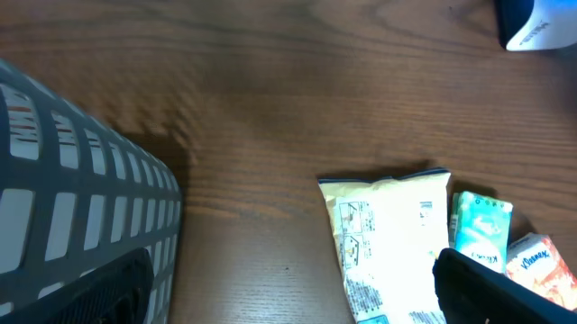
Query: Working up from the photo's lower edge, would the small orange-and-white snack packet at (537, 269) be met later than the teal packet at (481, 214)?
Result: no
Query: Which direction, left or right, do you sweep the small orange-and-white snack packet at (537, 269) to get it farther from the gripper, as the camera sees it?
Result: right
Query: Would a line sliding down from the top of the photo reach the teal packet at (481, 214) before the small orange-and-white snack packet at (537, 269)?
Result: yes
